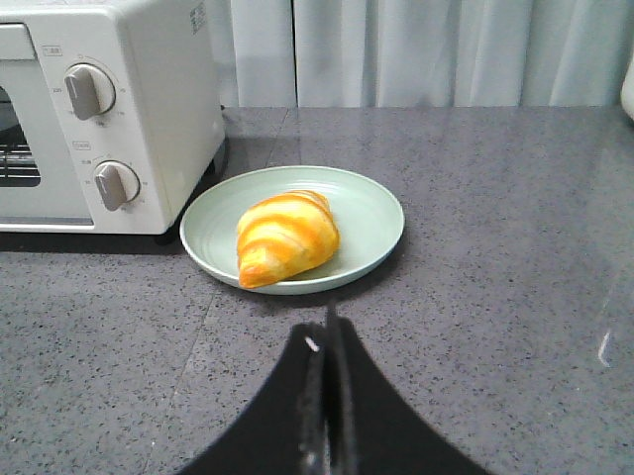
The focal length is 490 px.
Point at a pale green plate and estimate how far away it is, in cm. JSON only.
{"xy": [371, 212], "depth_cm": 46.1}
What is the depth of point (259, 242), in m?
0.351
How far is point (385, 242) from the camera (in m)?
0.413
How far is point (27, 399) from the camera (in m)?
0.310
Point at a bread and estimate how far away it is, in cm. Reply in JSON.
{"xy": [287, 237], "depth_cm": 35.7}
